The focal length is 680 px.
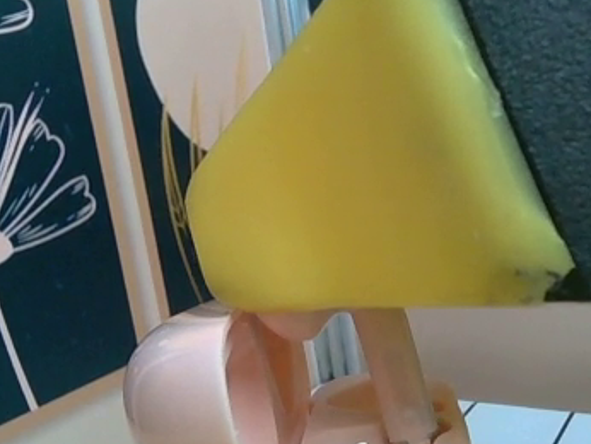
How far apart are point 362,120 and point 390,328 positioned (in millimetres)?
25

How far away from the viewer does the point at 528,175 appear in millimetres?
50

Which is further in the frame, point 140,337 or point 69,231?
point 140,337

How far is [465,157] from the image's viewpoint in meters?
0.052

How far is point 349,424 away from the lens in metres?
0.075

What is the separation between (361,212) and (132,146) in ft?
1.982

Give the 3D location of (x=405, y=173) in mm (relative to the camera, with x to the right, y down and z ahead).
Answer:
(9, -4, 55)

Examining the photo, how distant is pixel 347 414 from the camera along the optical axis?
3.04 inches

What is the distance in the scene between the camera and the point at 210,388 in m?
0.067

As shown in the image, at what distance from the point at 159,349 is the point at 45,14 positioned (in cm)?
56.7

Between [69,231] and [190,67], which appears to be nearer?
[69,231]

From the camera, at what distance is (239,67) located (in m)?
0.760

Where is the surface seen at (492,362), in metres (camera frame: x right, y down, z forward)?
(0.222, 0.158, 0.733)

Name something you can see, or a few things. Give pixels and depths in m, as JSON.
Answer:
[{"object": "pink earbud", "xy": [392, 395], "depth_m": 0.070}]

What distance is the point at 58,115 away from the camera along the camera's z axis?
1.911 ft

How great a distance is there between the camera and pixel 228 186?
0.236 ft

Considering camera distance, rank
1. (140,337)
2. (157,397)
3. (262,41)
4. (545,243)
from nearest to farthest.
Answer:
(545,243), (157,397), (140,337), (262,41)

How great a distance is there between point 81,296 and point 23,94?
0.167 m
